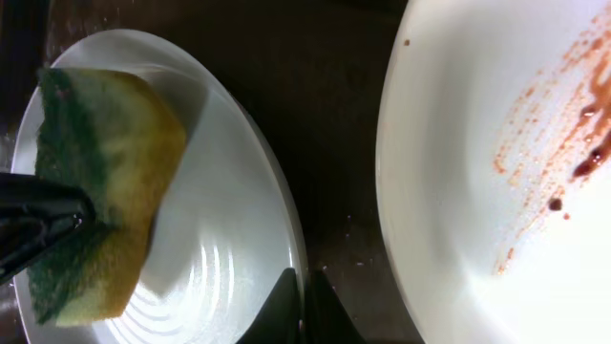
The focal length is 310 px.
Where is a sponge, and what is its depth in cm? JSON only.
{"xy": [105, 163], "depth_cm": 11.6}
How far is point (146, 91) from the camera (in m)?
0.115
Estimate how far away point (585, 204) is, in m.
0.078
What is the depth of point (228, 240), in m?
0.125
